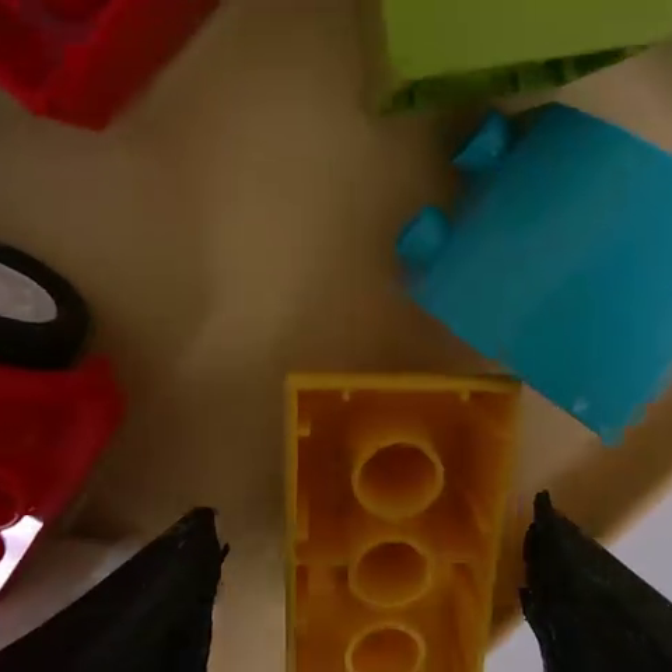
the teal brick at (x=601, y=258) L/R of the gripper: right
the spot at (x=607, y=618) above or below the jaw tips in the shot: below
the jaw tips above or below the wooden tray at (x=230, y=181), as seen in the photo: below
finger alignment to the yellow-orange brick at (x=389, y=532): right: 0.3cm, then up: 1.1cm
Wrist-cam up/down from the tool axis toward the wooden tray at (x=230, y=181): up
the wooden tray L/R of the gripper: left
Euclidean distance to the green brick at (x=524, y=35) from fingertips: 7.8cm
